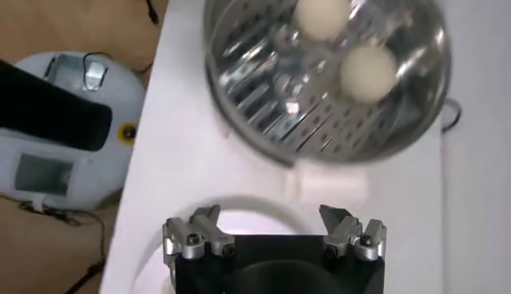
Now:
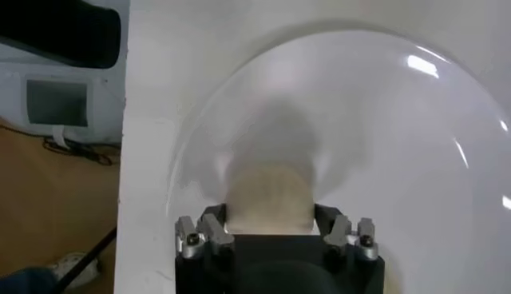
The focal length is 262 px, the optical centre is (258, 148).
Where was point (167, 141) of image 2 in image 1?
[136, 257]
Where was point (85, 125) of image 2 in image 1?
[64, 195]
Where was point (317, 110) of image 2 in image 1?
hidden
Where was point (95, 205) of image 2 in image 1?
[53, 263]
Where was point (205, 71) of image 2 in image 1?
[165, 217]
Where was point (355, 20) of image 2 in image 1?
[251, 194]
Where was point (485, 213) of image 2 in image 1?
out of view
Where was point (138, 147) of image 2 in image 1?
[118, 259]
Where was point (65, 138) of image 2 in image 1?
[44, 204]
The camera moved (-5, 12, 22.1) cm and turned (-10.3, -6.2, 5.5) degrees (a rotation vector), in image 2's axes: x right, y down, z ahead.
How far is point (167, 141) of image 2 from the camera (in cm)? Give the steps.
Same point in image 1: (136, 257)
Lens distortion: small
Corrected for the turn = (136, 257) rotated by (10.3, 6.2, -5.5) degrees = (182, 211)
Parallax in y = 211 - 141 = 70 px
Pixels from centre = 211 - 148 = 63 px
Depth = (focal length × move down - pixels from centre × move ahead) / parallax = (262 × 12 - 63 × 22.1) / 70 = (3144 - 1392.3) / 70 = 1751.7 / 70 = 25.0 cm
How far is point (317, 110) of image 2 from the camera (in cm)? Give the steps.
Same point in image 1: hidden, so can't triangulate
Depth ≈ 23.9 cm
